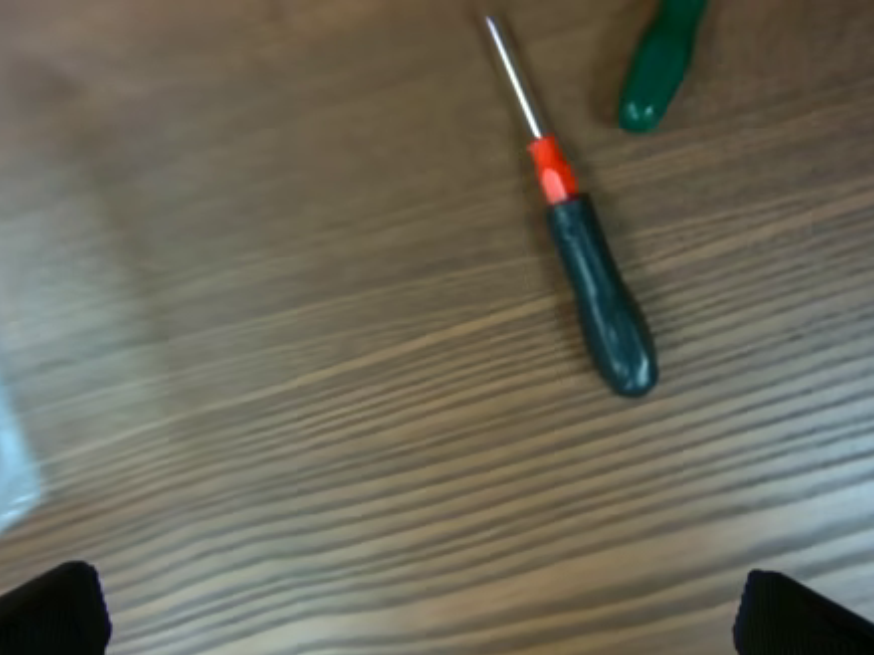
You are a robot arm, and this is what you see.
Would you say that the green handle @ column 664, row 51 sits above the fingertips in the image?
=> yes
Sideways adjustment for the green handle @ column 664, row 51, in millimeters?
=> 80 mm to the right
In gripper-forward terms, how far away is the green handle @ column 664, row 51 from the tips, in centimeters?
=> 16.6 cm
